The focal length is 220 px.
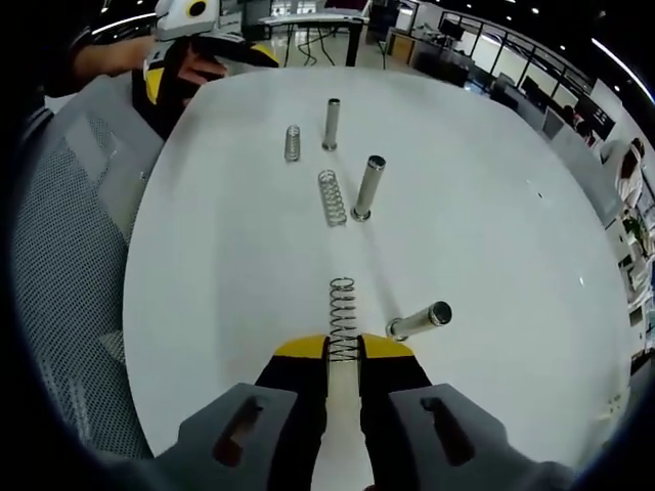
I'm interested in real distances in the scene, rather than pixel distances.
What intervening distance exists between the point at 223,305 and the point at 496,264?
0.237 m

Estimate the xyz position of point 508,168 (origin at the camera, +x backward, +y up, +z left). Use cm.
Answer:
(-27.2, 12.9, -29.8)

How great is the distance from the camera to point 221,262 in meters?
0.144

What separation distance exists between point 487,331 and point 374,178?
152 mm

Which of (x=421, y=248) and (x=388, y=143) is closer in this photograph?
(x=421, y=248)

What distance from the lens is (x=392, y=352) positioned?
0.284 feet

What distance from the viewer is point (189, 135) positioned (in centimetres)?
22.6

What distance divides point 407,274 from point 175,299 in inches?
6.94

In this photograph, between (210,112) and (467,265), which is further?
(210,112)

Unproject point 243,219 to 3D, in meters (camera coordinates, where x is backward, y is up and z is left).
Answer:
(-0.164, 0.019, 0.076)

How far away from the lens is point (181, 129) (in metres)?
0.237

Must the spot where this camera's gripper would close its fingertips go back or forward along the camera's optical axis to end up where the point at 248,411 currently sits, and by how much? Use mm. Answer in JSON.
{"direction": "back", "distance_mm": 80}

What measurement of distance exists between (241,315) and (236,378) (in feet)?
0.142

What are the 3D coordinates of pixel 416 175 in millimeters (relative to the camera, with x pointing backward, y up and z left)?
(-214, 72, -85)

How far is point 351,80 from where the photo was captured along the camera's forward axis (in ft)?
1.200

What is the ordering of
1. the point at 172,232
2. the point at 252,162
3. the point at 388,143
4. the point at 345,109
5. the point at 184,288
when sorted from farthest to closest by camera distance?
the point at 345,109, the point at 388,143, the point at 252,162, the point at 172,232, the point at 184,288

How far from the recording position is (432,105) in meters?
0.346

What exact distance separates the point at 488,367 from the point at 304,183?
0.741 feet

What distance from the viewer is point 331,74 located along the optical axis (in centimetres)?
37.9

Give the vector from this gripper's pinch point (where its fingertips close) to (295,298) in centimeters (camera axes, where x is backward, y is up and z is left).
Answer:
(-1.2, 2.5, 3.1)

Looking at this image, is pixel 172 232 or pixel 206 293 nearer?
pixel 206 293

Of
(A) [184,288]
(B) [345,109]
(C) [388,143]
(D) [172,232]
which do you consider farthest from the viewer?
(B) [345,109]

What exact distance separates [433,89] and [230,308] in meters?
0.633

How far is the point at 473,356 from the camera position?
0.124m

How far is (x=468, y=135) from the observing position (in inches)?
11.85

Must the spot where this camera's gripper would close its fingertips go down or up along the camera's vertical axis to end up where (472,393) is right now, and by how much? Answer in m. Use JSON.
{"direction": "down", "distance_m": 0.052}

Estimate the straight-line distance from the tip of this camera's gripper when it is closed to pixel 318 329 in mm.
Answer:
17
